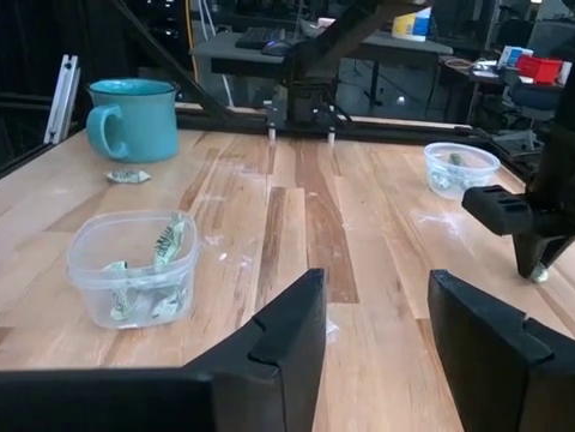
**Estimate how far from the lens the teal handled cup is.
A. 51.5 centimeters
B. 30.9 centimeters
C. 85.6 centimeters
D. 18.6 centimeters**
A

**Before I do anything, I need to know how wide the teal handled cup is.
A. 22.7 centimeters
B. 47.3 centimeters
C. 10.9 centimeters
D. 98.5 centimeters**
C

